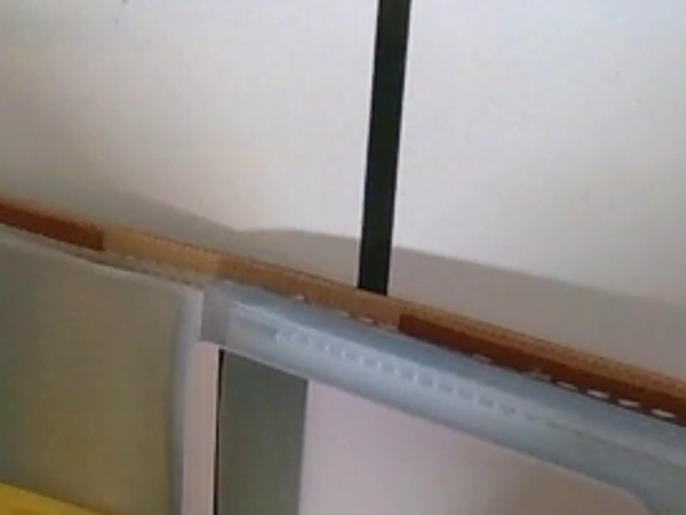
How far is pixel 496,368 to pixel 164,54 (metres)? ~0.057 m
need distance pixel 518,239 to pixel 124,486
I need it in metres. ~0.061 m
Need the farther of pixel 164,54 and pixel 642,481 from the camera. Pixel 164,54
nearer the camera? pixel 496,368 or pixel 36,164 Pixel 496,368
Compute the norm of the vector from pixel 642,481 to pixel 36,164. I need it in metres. ~0.094 m
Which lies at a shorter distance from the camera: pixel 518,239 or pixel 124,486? Pixel 518,239
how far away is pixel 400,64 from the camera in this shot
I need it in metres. ~0.100 m
